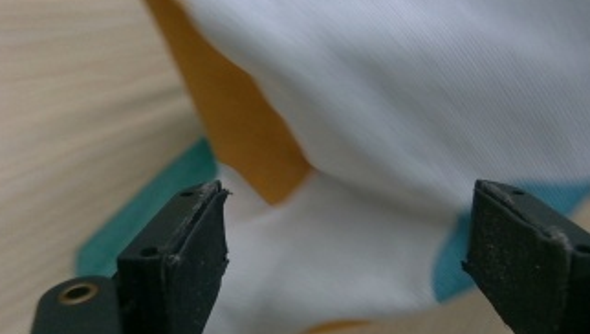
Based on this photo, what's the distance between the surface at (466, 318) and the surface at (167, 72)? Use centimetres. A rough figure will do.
29 centimetres
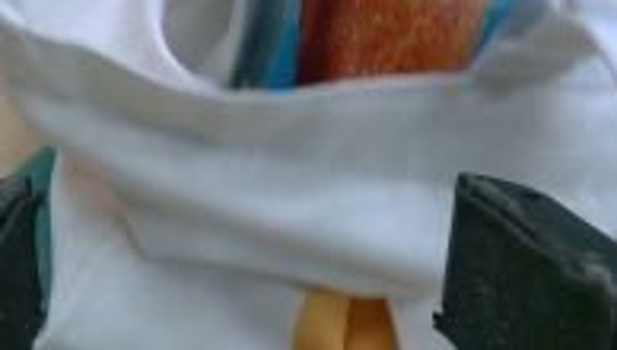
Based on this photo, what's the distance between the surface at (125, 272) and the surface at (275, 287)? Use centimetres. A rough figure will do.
4 centimetres
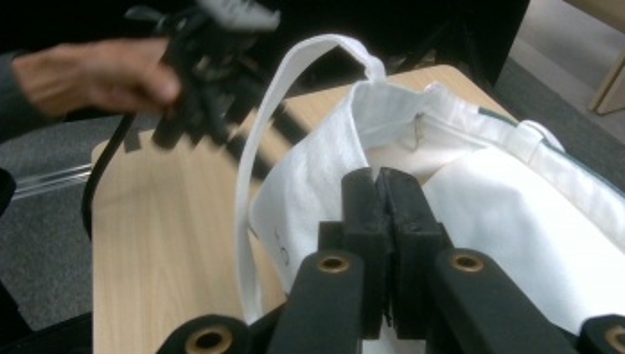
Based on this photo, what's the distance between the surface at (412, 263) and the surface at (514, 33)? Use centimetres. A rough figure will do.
163 centimetres
